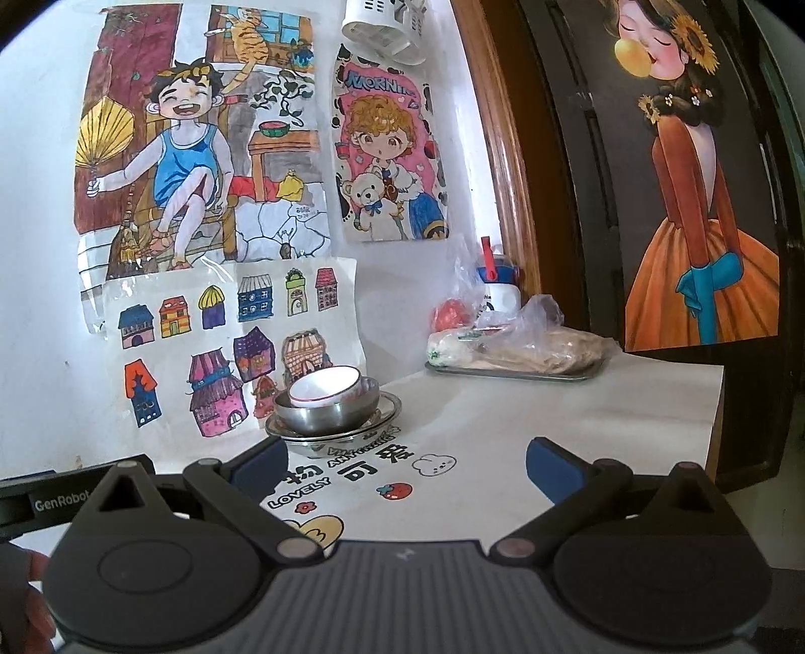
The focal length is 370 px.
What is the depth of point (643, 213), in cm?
77.5
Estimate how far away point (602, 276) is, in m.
0.844
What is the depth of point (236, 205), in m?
0.449
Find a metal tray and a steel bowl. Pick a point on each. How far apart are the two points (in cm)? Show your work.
Metal tray: pixel (588, 373), depth ~ 48.7 cm
Steel bowl: pixel (342, 416), depth ~ 39.1 cm
Difference in the image plane ~ 32.9 cm
Depth difference = 48.7 - 39.1 = 9.6 cm
Distance = sqrt(difference in the image plane**2 + depth difference**2) = sqrt(32.9**2 + 9.6**2) = 34.3 cm
